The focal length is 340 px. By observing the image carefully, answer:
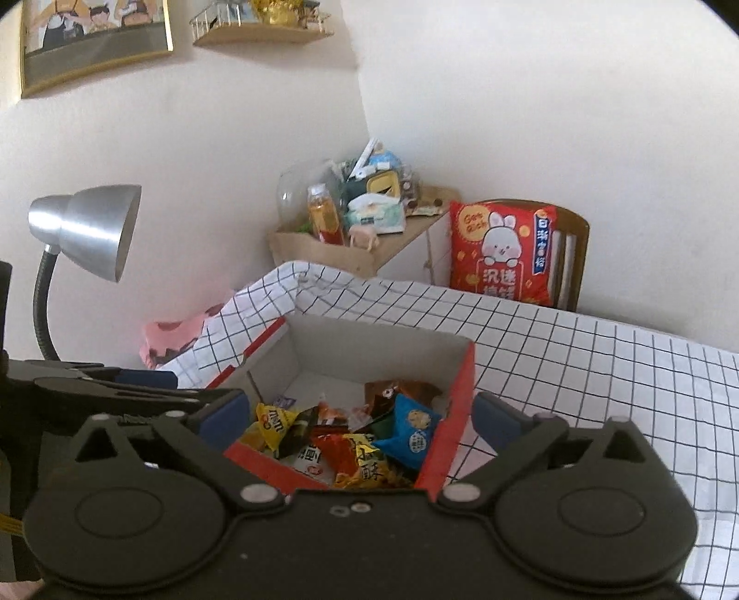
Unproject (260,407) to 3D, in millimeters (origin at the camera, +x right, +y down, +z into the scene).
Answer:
(-123, 111, 386)

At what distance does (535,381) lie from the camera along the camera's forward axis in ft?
1.40

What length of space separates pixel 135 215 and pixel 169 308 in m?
0.36

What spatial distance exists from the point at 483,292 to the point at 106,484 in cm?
112.3

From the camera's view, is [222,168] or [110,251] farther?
[222,168]

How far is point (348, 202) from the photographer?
0.97 metres

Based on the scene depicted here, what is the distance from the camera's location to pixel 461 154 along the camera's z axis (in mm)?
1067

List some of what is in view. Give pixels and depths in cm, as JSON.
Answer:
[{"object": "silver desk lamp", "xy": [87, 226], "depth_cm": 30.9}, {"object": "red-edged cardboard box", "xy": [379, 341], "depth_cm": 43.9}, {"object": "blue cookie bag", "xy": [413, 426], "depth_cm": 32.1}, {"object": "yellow candy bag", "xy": [273, 417], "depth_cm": 38.1}]

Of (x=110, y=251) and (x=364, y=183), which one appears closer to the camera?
(x=110, y=251)

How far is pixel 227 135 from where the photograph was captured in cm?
74.3

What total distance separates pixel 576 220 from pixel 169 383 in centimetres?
108.5

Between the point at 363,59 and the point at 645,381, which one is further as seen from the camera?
the point at 363,59

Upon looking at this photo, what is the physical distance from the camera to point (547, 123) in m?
0.84

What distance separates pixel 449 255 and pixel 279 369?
79.8cm

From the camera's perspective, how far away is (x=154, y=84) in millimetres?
544

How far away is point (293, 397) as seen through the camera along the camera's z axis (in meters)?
0.49

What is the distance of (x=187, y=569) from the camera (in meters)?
0.03

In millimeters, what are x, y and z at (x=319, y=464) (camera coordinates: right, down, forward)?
(-48, 163, 348)
